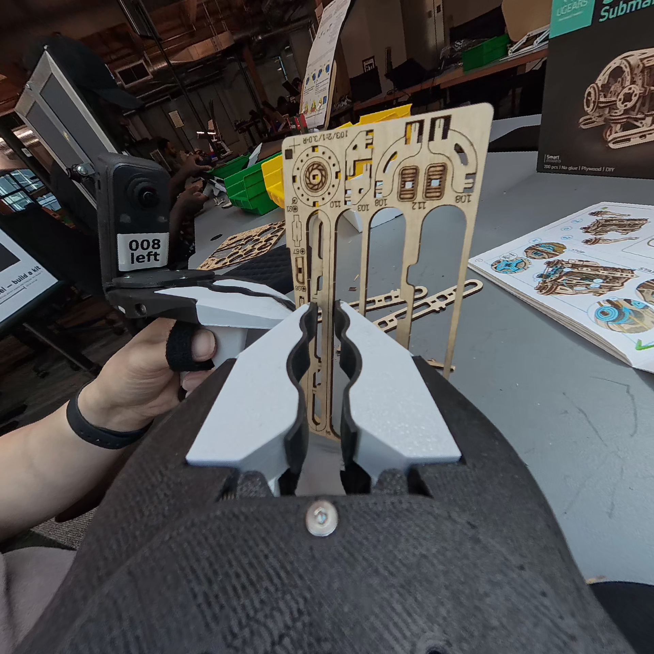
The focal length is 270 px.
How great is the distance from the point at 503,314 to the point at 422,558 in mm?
210

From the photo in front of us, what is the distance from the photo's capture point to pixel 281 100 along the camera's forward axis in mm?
4962

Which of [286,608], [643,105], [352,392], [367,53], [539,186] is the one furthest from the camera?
[367,53]

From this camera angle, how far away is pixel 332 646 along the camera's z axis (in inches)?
1.46

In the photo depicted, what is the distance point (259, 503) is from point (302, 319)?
7.5 cm

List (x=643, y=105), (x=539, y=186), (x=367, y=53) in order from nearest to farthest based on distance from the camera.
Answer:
(x=643, y=105) < (x=539, y=186) < (x=367, y=53)

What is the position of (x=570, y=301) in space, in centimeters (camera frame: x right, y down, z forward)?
(16.8, -1.8, 18.9)

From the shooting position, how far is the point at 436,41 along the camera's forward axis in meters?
4.528

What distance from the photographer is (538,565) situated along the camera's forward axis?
0.047 meters

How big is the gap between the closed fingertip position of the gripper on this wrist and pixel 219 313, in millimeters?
61

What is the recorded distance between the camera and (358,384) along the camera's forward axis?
0.276 ft

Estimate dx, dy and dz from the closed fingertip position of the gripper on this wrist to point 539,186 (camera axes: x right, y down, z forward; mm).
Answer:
(260, -158, 181)

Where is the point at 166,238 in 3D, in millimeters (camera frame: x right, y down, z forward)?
(-134, -74, 228)

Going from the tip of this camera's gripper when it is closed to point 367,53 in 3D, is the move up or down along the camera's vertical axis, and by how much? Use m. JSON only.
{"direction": "up", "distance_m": 4.421}

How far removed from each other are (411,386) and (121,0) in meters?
3.010

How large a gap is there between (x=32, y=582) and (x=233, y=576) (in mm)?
282

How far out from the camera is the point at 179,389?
232mm

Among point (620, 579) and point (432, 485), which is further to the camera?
point (620, 579)

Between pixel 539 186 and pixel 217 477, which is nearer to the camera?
pixel 217 477

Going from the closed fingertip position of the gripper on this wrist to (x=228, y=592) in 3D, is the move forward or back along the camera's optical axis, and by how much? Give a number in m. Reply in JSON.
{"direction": "back", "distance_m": 0.111}

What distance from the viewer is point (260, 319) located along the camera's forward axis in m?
0.156

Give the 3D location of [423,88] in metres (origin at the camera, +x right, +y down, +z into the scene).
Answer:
(0.678, -1.682, 1.934)

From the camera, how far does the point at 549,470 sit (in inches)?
5.21

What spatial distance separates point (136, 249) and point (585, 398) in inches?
12.24

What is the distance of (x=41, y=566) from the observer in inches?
8.20

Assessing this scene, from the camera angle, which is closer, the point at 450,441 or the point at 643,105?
the point at 450,441

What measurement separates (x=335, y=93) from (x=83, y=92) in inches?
194.87
